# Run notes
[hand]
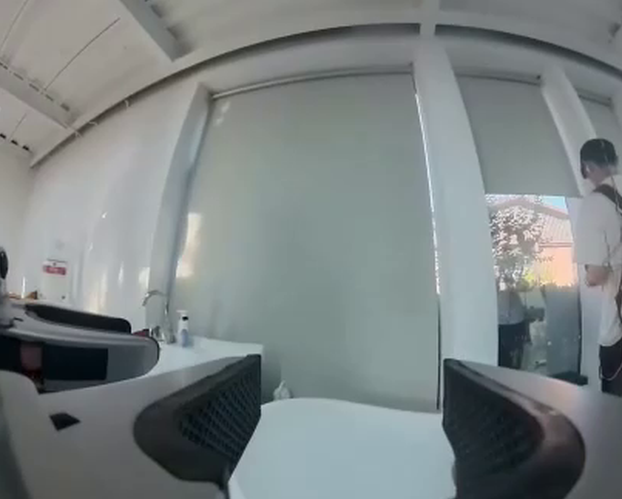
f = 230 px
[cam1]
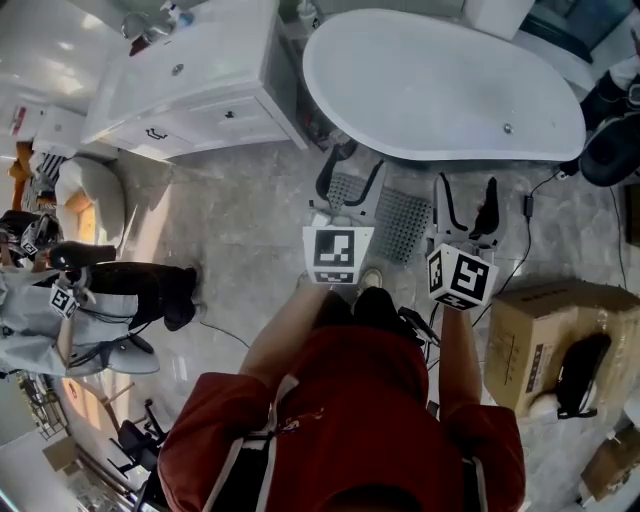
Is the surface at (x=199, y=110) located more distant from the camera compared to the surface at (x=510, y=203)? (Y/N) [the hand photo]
Y
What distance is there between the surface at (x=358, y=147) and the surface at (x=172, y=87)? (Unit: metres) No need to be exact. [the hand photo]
1.7 m
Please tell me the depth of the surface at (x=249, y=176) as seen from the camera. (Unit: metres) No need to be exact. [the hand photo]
1.4 m
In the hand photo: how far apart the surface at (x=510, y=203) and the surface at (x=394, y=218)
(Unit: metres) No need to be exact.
0.7 m
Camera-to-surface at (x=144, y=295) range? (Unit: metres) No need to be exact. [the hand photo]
1.3 m
